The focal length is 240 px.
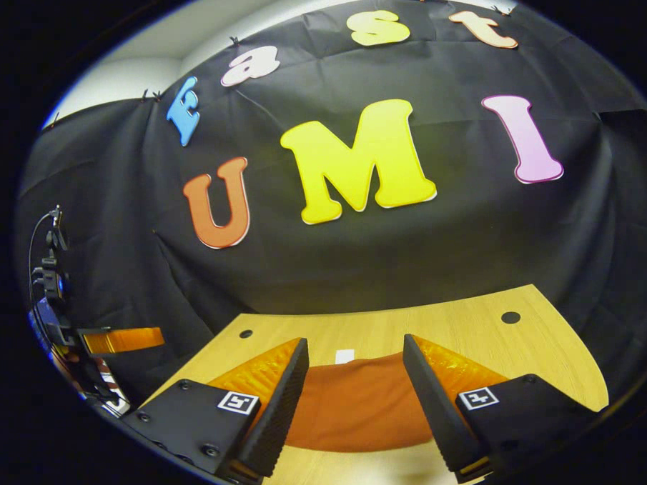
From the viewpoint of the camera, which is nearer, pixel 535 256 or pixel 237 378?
pixel 237 378

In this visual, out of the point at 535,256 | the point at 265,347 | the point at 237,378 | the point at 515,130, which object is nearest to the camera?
the point at 237,378

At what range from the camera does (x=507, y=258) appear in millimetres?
455

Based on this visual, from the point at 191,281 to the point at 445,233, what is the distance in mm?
885

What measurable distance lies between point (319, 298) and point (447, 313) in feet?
1.260

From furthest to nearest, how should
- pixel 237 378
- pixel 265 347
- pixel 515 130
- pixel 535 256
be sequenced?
pixel 265 347
pixel 535 256
pixel 515 130
pixel 237 378

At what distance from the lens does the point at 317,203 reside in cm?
55.4

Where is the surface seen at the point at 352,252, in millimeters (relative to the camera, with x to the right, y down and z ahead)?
(72, 29, 578)

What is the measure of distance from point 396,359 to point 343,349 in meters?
0.161

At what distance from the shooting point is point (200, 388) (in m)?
0.070

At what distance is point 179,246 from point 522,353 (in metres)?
1.094

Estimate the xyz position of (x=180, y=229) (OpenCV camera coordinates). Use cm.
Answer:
(-50.7, -5.2, 69.8)

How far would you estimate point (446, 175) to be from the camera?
16.90 inches

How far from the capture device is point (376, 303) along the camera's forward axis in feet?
2.081

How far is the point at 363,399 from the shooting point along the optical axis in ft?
1.201

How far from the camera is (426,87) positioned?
372 millimetres

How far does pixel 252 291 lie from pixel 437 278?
0.571 metres

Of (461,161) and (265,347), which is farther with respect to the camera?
(265,347)

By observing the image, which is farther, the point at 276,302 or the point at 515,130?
the point at 276,302

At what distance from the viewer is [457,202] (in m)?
0.442

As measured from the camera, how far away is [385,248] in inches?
21.58

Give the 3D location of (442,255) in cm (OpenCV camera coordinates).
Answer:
(29.2, 3.6, 51.1)

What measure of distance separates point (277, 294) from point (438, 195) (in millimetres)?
572
